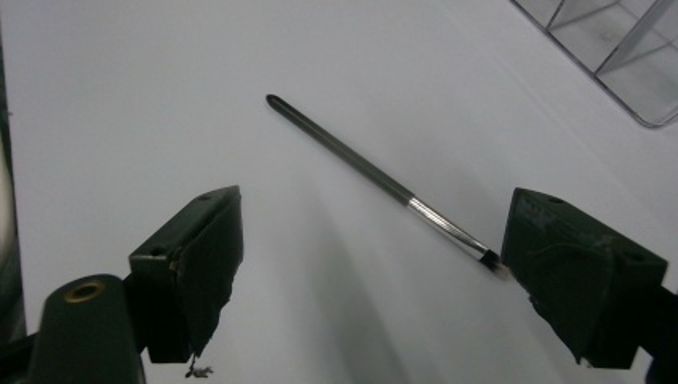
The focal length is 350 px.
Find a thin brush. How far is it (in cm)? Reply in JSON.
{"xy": [482, 252], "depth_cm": 15.7}
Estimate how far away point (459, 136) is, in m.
0.187
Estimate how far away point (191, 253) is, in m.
0.069
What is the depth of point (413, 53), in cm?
21.3
